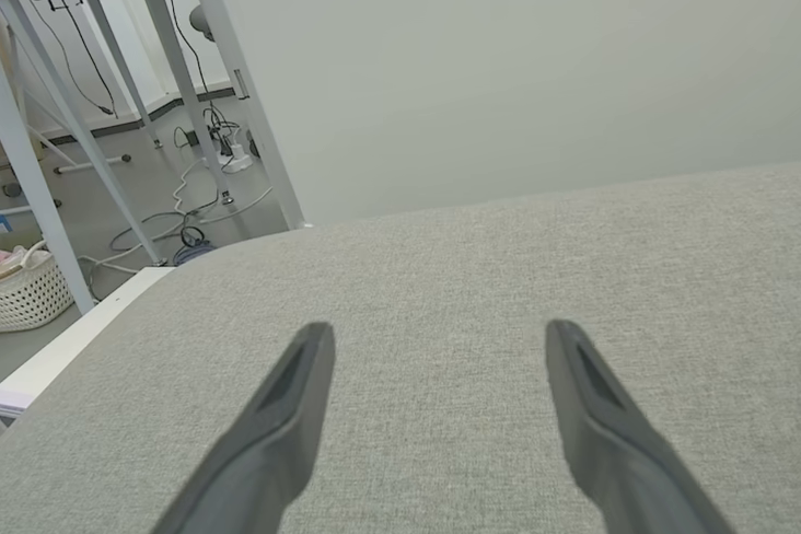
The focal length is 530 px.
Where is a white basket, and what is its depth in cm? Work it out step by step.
Position in the image: (16, 302)
Edges: (0, 278), (18, 330)
Size in the image = √((18 − 0)² + (330 − 278)²) = 55 px
Real size ≈ 12.8 cm
Depth = focal length × real size ÷ size in the image = 530 × 12.8 ÷ 55 = 123.3 cm
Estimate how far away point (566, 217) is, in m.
0.378
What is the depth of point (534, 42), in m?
0.567
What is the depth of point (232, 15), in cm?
60.9
